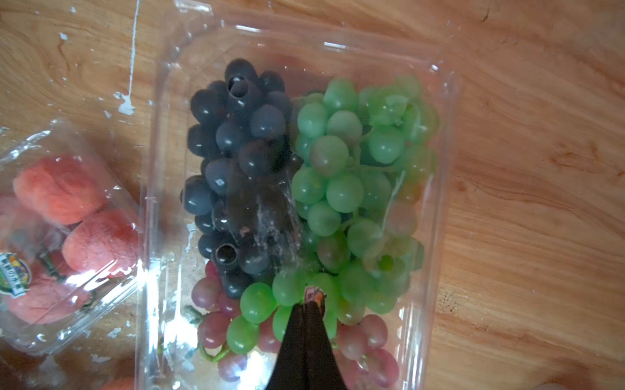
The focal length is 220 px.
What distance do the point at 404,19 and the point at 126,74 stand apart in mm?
221

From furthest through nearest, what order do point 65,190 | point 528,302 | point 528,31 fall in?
1. point 528,302
2. point 528,31
3. point 65,190

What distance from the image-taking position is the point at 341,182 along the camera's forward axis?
105 mm

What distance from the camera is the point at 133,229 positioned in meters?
0.140

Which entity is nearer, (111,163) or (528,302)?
(111,163)

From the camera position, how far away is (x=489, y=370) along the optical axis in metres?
0.216

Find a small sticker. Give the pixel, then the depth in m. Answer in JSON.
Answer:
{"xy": [313, 294], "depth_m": 0.111}

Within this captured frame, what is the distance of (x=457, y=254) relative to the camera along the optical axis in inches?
7.98

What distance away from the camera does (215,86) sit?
0.392ft

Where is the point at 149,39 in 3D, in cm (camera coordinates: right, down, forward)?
(-11.5, -10.3, 16.0)

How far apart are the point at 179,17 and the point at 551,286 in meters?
0.402

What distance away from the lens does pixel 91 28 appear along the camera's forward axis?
155mm

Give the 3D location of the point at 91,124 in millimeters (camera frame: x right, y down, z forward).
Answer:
(-157, -45, 160)

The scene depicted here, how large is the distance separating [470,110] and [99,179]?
287mm

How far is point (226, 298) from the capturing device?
0.135 metres

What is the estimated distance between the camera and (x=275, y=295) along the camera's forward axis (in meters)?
0.120

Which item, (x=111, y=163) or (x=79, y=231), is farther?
(x=111, y=163)

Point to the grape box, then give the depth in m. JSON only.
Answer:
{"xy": [338, 151], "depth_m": 0.102}

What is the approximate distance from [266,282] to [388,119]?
0.105 meters
